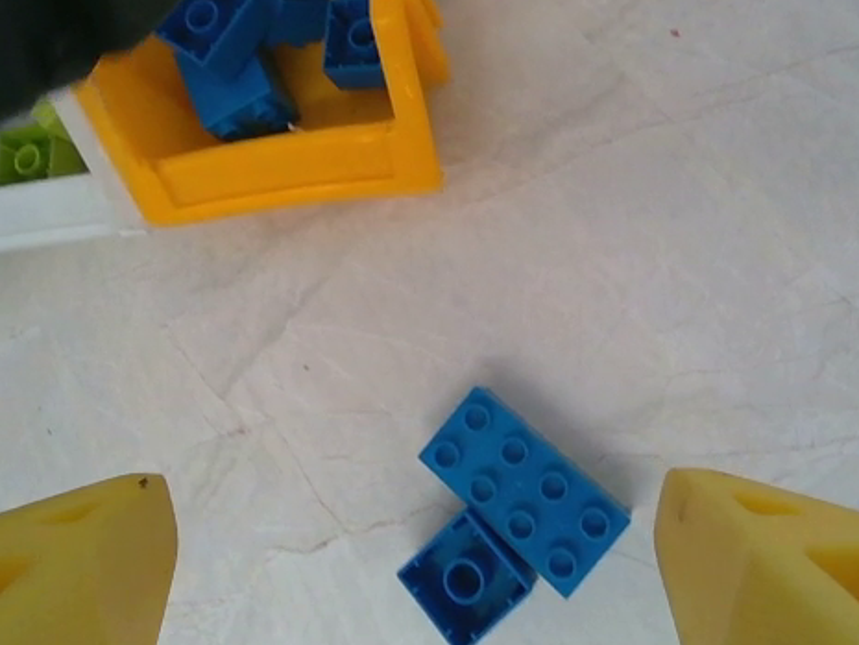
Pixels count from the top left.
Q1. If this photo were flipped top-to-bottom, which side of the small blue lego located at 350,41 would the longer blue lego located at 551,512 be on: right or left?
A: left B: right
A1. B

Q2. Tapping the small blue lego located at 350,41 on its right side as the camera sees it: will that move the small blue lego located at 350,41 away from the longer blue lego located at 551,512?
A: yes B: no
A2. A

